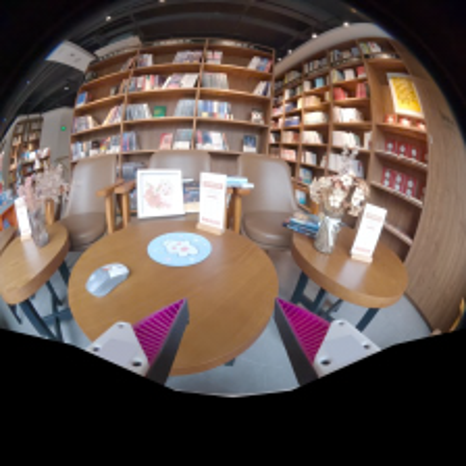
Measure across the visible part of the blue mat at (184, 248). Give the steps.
Real size ~ 19.7 cm
Opposite edges: (148, 248), (211, 248)
Size in the image = 211 - 148 = 63 px
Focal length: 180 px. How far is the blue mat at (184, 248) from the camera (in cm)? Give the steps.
Depth = focal length * real size / size in the image = 180 * 19.7 / 63 = 56.3 cm
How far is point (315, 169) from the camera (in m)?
2.85
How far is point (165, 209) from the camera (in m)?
1.01
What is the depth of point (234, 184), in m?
0.94
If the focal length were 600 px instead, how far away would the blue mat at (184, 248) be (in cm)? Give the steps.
Depth = focal length * real size / size in the image = 600 * 19.7 / 63 = 187.6 cm
